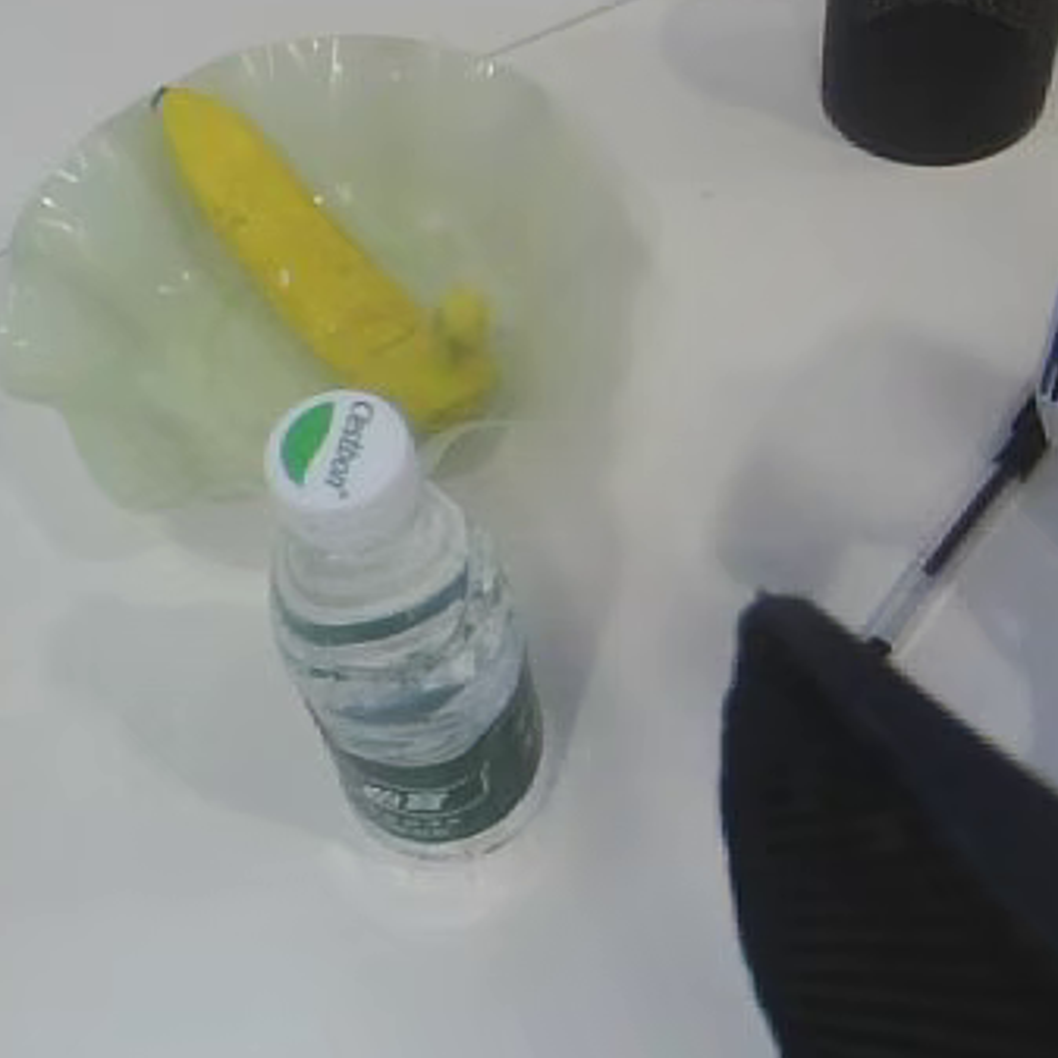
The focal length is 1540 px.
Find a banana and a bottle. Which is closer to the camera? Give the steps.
Banana: pixel (415, 356), depth ≈ 48.9 cm
Bottle: pixel (394, 623), depth ≈ 34.6 cm
Depths: 34.6 < 48.9
Answer: bottle
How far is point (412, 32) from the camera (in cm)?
67.4
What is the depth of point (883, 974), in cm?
9.0
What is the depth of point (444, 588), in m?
0.346
